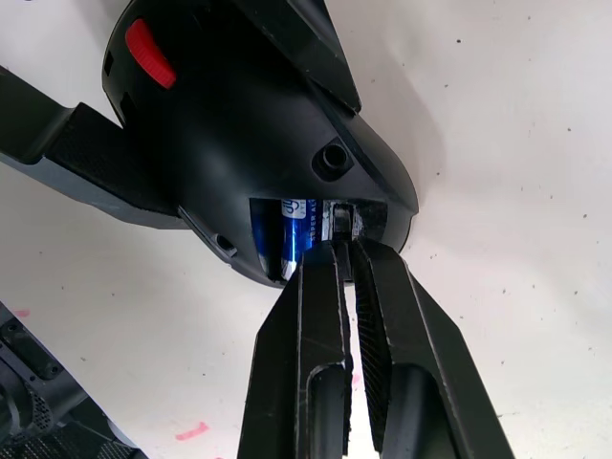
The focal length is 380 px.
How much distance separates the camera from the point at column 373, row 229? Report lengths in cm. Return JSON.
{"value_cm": 10.1}

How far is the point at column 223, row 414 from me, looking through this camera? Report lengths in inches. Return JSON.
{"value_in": 6.6}

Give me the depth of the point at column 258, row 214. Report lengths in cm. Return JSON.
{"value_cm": 9.9}

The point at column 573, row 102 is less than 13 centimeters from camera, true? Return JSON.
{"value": true}

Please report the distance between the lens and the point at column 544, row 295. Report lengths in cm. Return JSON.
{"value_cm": 11.8}

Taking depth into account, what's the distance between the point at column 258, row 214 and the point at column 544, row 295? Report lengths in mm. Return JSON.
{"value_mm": 94}

